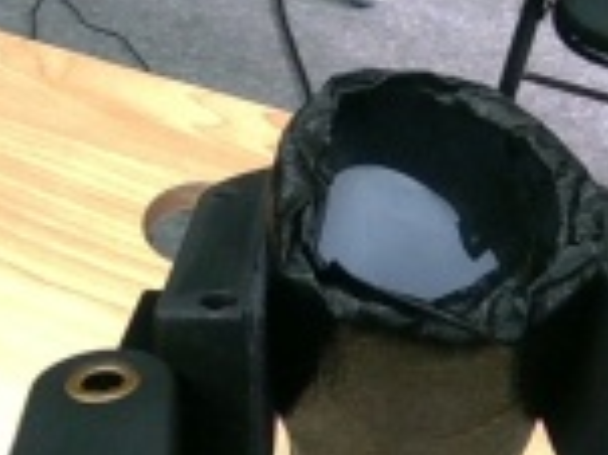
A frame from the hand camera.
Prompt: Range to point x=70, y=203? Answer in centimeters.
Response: approx. 39.5 centimeters

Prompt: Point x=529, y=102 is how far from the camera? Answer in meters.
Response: approx. 1.438 meters

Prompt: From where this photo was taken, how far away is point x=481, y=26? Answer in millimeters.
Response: approx. 1557 millimeters

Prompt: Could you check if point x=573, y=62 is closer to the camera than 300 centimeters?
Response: yes

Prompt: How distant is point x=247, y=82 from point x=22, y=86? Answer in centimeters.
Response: approx. 97.8 centimeters

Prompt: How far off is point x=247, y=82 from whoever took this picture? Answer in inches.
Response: approx. 55.5 inches

